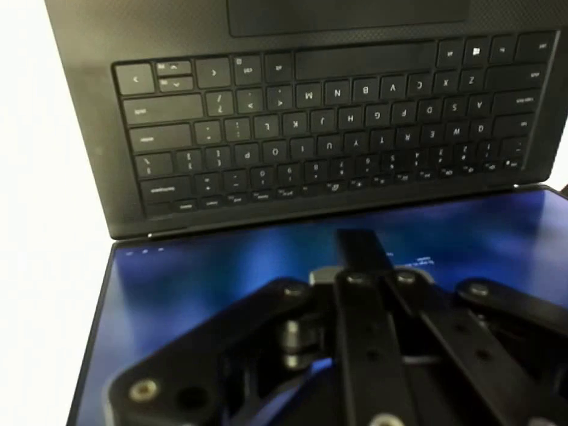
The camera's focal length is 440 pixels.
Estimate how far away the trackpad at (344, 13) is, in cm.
27.8
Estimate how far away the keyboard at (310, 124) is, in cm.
30.7
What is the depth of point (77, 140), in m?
0.276
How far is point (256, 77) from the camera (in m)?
0.272
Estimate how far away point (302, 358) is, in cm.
12.4
